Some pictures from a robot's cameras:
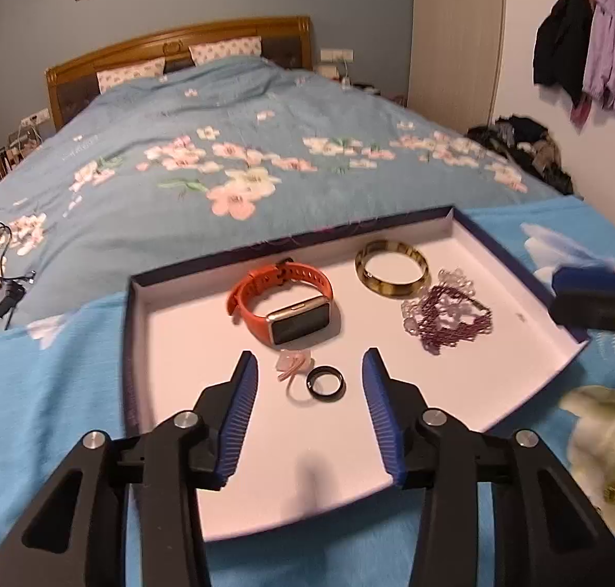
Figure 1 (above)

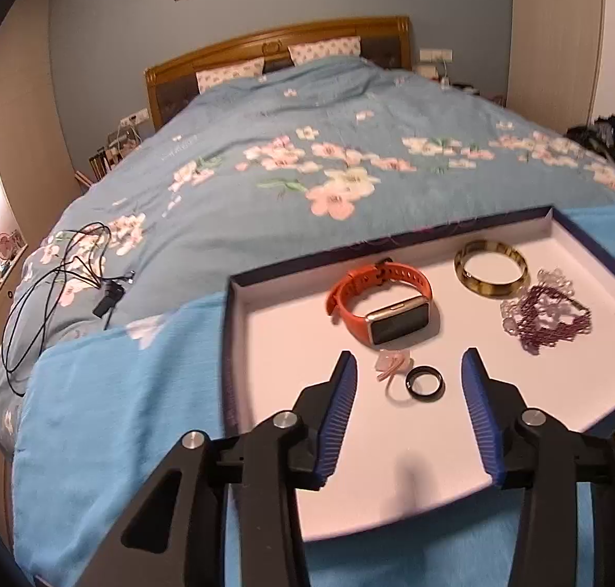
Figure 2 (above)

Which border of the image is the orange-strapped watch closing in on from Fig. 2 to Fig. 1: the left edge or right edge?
left edge

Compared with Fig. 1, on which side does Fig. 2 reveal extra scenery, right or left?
left

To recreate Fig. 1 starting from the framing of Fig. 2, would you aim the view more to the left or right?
right

